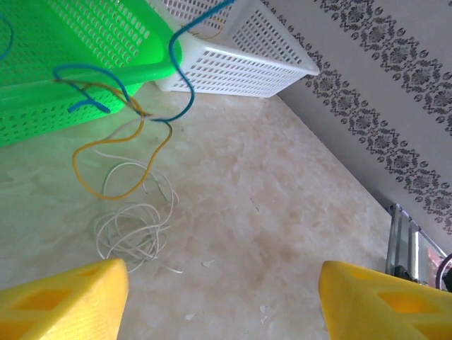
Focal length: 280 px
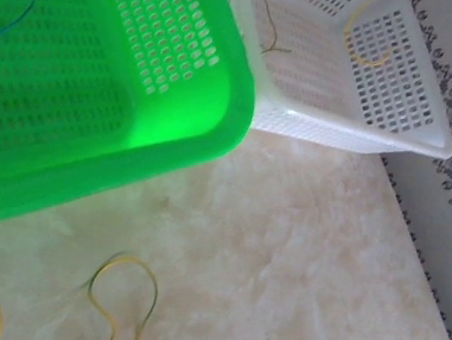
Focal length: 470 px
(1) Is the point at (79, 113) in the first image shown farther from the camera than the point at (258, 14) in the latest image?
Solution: No
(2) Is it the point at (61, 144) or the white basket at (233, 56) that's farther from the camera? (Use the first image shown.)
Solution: The white basket at (233, 56)
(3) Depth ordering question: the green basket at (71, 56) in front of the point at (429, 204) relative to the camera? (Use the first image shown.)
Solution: Yes
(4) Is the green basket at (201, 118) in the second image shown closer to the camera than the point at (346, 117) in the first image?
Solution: Yes
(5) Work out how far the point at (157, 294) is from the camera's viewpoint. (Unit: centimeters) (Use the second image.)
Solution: 33.6cm
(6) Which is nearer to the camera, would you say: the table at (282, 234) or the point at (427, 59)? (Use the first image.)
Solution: The table at (282, 234)
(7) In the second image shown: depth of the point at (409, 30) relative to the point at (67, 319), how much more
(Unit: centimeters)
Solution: 30.1cm
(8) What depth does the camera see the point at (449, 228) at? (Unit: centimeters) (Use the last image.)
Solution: 66.9cm
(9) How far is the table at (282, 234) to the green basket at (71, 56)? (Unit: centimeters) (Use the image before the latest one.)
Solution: 33.5cm
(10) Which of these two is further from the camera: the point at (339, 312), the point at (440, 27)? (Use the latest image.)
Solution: The point at (440, 27)
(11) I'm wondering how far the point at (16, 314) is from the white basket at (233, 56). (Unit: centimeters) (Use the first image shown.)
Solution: 33.8cm
